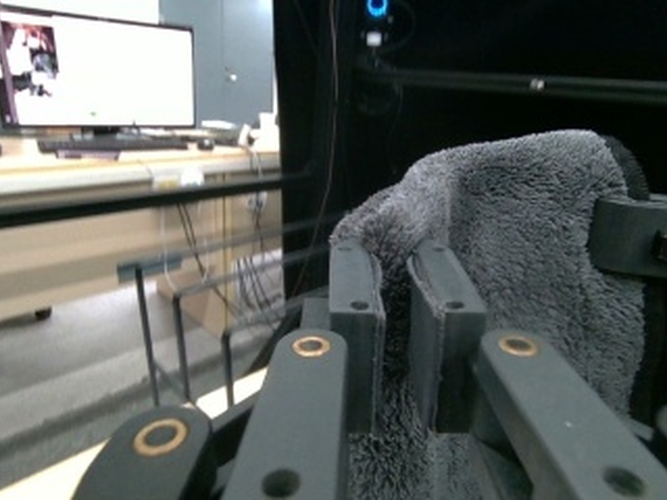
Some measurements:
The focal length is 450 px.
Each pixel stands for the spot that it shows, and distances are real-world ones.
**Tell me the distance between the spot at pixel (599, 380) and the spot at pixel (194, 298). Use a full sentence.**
The vector from the spot at pixel (599, 380) to the spot at pixel (194, 298) has a length of 1.9 meters.

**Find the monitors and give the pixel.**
(90, 69)

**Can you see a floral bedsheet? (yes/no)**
no

